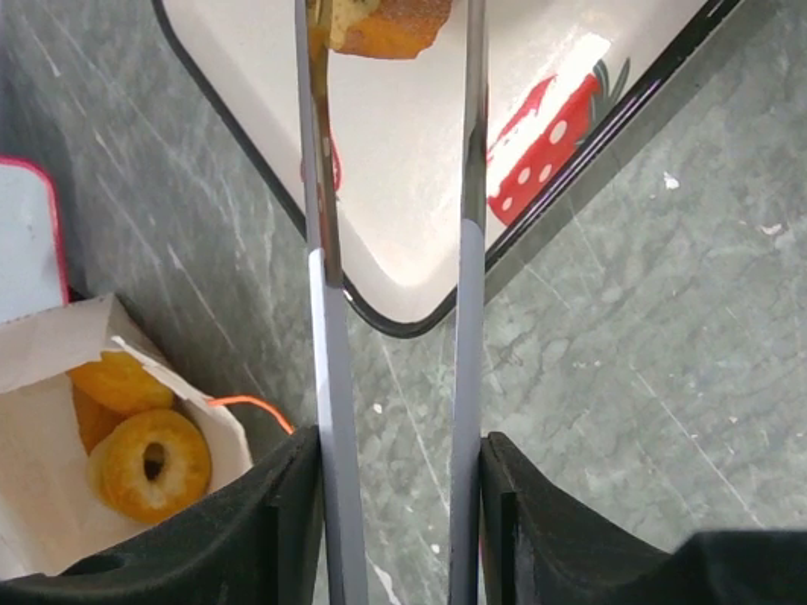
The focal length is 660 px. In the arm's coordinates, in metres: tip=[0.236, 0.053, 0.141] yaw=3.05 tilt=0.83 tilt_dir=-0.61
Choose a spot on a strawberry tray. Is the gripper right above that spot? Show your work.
Strawberry tray: at (585, 53)
Going straight down, the gripper lands at: (675, 283)
Gap right in the image: about -0.042 m
Gap up in the image: about 0.073 m
Image right, in the arm's axes = (cos(yaw), sin(yaw)) = (cos(3.05), sin(3.05)) = (-0.996, 0.091)
Image up, in the arm's axes = (-sin(yaw), cos(yaw)) = (-0.091, -0.996)
Move = gap right * image right + gap up * image up = -0.042 * (-0.996, 0.091) + 0.073 * (-0.091, -0.996) = (0.035, -0.077) m
Target = tip + move = (0.236, 0.053) + (0.035, -0.077) = (0.271, -0.024) m
Length of the move = sqrt(0.035^2 + (-0.077)^2) = 0.085 m
Lined up (within 0.02 m)? 0.085 >= 0.02, so no
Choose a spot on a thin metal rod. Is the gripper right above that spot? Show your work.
Thin metal rod: at (468, 327)
Going straight down, the gripper lands at: (675, 283)
Gap right in the image: about 0.008 m (measured parallel to the ground, though from here the point appears left of the landing spot)
Gap up in the image: about 0.028 m (measured parallel to the ground, though from here the point appears below the landing spot)
Image right, in the arm's axes = (cos(yaw), sin(yaw)) = (cos(3.05), sin(3.05)) = (-0.996, 0.091)
Image up, in the arm's axes = (-sin(yaw), cos(yaw)) = (-0.091, -0.996)
Move = gap right * image right + gap up * image up = 0.008 * (-0.996, 0.091) + 0.028 * (-0.091, -0.996) = (-0.011, -0.027) m
Target = tip + move = (0.236, 0.053) + (-0.011, -0.027) = (0.225, 0.026) m
Length of the move = sqrt((-0.011)^2 + (-0.027)^2) = 0.029 m
Lined up (within 0.02 m)? 0.029 >= 0.02, so no
